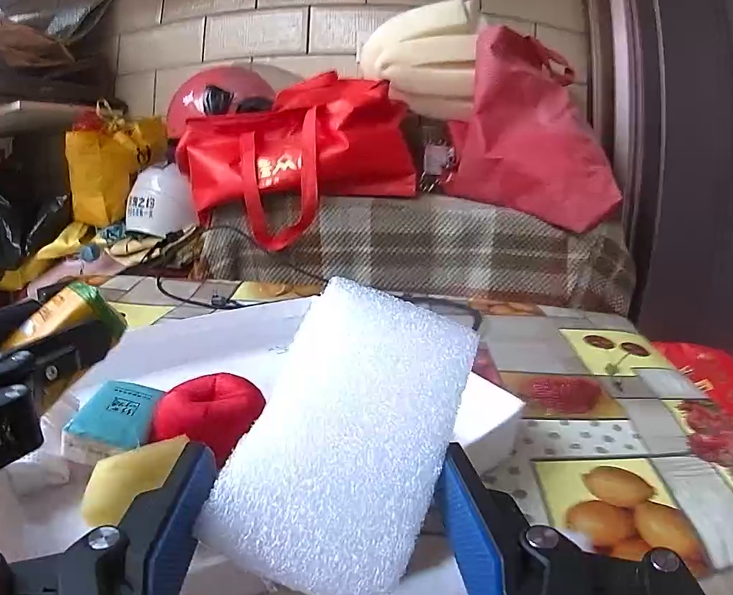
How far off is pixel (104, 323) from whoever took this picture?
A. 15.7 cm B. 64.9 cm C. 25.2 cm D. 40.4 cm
A.
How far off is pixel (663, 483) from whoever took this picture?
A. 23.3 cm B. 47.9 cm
A.
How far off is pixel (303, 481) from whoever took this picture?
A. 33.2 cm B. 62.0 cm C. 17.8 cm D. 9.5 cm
D.
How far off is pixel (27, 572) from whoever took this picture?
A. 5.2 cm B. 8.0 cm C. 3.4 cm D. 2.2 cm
A.
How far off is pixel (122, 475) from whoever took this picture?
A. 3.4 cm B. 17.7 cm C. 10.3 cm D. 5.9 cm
B.
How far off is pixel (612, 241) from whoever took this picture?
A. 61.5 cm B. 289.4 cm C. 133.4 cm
A.
